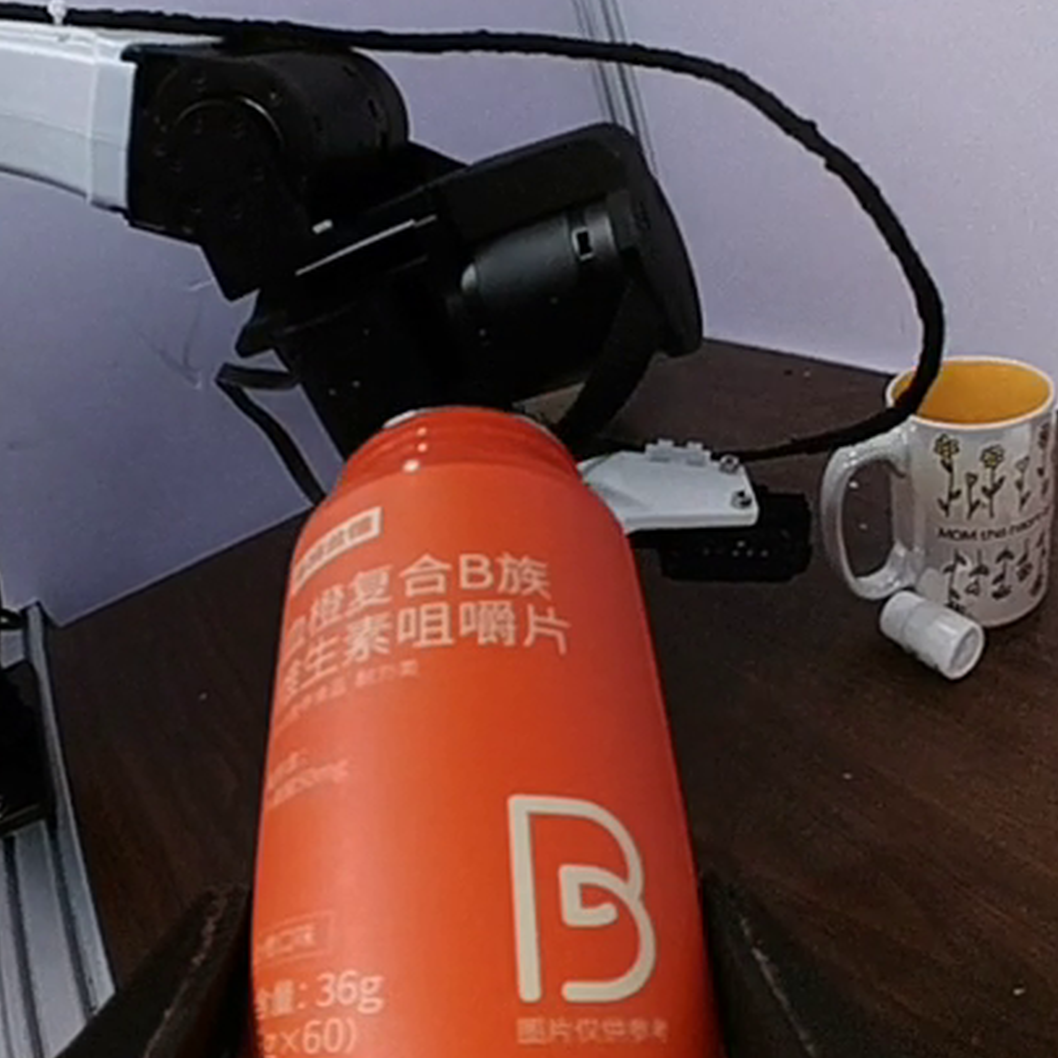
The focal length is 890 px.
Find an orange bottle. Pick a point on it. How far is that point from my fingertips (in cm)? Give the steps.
Where the fingertips would meet: at (479, 934), depth ≈ 9.2 cm
Orange bottle: at (479, 915), depth ≈ 7.1 cm
Forward = object depth − fingertip depth = 7.1 − 9.2 = -2.1 cm
Right of the fingertips ≈ 0.0 cm
Down from the fingertips ≈ -1.5 cm
Distance = √(forward² + right² + down²) = √((-2.1)² + 0.0² + (-1.5)²) = 2.6 cm
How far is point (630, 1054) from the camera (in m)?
0.064
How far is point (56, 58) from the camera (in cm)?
24.9
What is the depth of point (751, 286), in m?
0.857
